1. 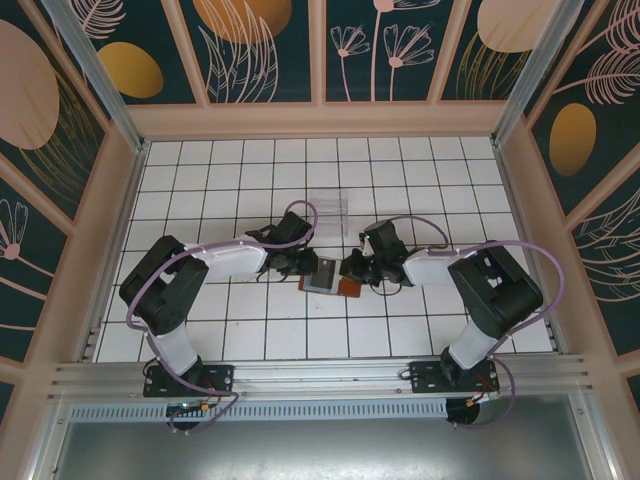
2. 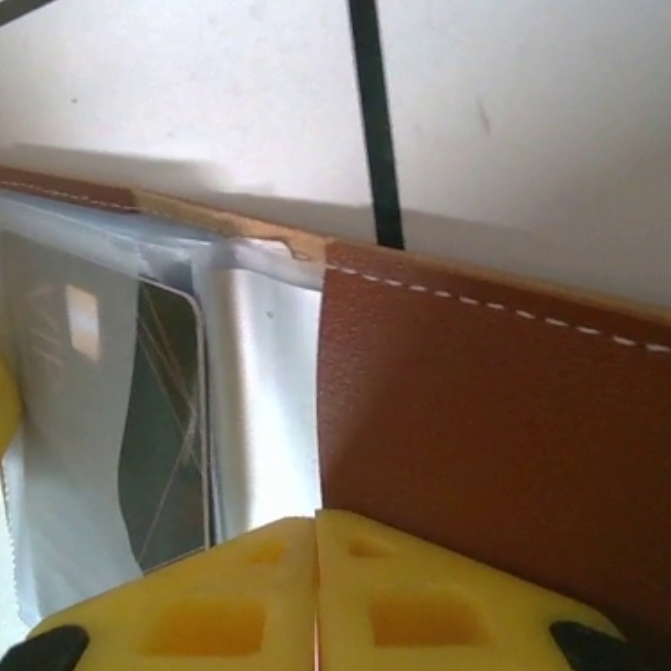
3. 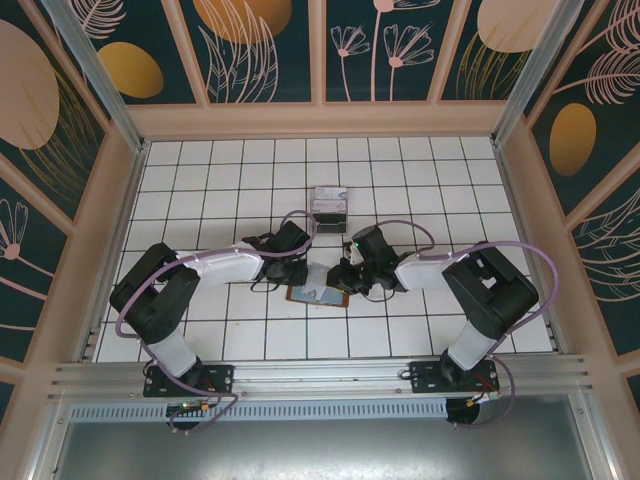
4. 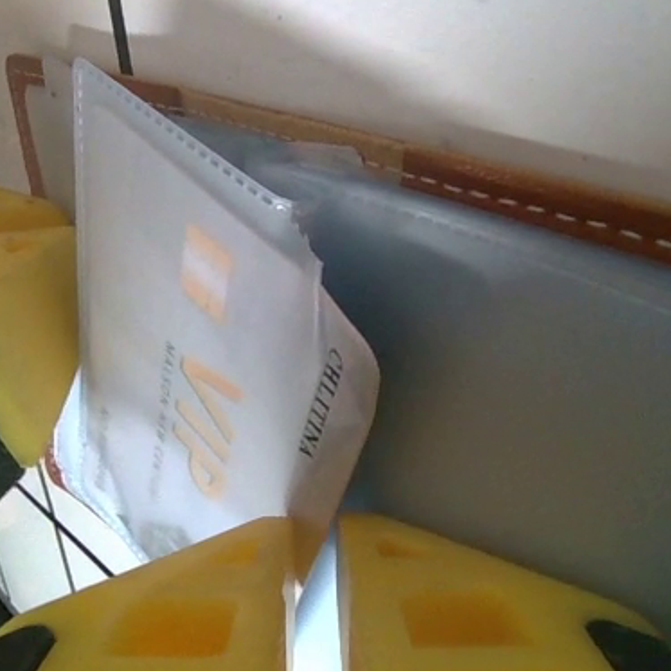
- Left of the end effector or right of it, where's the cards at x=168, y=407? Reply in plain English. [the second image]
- I'm going with left.
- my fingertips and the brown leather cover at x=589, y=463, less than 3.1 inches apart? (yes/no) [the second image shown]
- Yes.
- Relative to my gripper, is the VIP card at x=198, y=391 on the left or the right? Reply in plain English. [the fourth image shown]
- Left, that's it.
